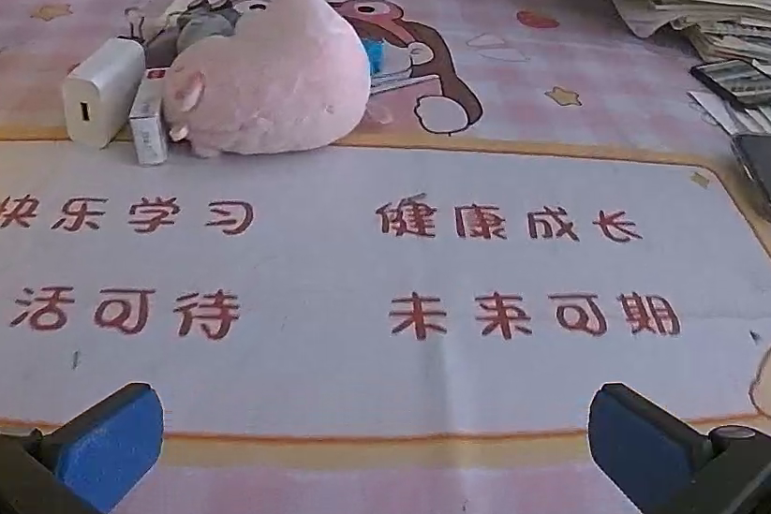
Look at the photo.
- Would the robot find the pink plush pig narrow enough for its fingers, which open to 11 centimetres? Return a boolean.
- True
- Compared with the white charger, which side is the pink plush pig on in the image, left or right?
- Right.
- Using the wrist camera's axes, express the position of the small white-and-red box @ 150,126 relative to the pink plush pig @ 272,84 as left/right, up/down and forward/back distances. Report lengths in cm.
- 6.4 centimetres to the left, 1.8 centimetres down, 0.9 centimetres forward.
